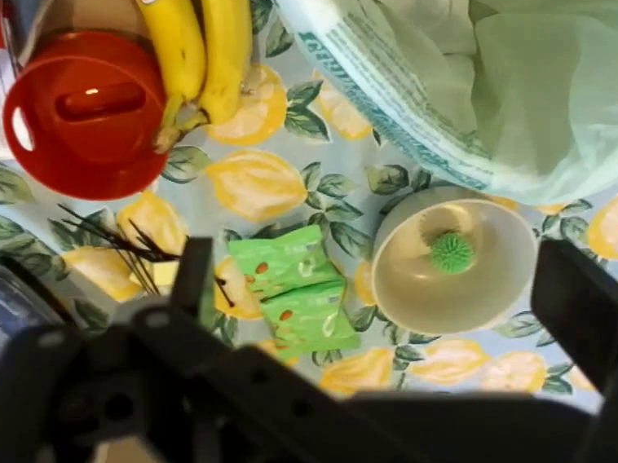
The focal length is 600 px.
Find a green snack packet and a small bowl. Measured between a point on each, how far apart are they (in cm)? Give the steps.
Green snack packet: pixel (283, 264), depth ≈ 56.3 cm
Small bowl: pixel (84, 105), depth ≈ 48.9 cm
Difference across the image ≈ 21.6 cm
Depth difference = 56.3 − 48.9 = 7.4 cm
Total distance = √(difference across the image² + depth difference²) = √(21.6² + 7.4²) = 22.8 cm
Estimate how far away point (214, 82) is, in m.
0.443
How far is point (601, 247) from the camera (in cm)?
59.0
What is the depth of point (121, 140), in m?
0.504
